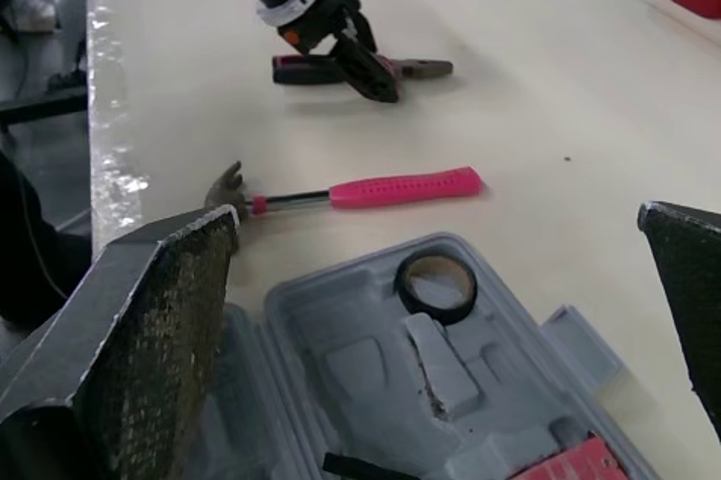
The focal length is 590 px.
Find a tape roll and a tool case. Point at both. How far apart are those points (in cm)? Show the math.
Tape roll: at (430, 264), depth ≈ 33.1 cm
Tool case: at (461, 406), depth ≈ 26.6 cm
Difference in the image plane ≈ 5.7 cm
Depth difference = 33.1 - 26.6 = 6.5 cm
Total distance = √(difference in the image plane² + depth difference²) = √(5.7² + 6.5²) = 8.6 cm
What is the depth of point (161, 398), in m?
0.069
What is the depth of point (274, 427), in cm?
25.4
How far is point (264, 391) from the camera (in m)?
0.267
